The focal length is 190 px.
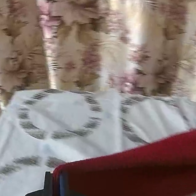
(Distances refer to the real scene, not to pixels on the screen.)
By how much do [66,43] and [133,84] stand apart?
22.6cm

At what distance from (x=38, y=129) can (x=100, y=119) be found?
0.120 meters

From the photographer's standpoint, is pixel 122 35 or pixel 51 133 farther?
pixel 122 35

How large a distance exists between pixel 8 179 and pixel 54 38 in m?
0.394

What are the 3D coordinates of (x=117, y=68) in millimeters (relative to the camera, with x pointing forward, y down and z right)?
(579, -91, 62)

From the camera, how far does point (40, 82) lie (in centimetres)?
66.8

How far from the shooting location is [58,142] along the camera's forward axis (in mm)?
301

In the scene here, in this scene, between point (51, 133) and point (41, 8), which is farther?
point (41, 8)

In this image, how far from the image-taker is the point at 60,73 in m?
0.570

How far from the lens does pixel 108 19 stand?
1.750 feet

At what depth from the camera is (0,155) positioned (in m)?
0.276

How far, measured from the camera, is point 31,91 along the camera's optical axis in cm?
43.7

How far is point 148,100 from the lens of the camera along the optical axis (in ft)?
1.389

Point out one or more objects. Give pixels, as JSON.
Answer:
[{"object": "red knitted garment", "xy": [171, 167]}]

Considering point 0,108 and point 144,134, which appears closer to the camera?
point 144,134

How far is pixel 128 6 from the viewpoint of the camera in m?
0.446

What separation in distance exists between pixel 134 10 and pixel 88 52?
0.218 m

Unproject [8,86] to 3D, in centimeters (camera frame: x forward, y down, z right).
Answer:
(56.1, -4.4, -28.4)
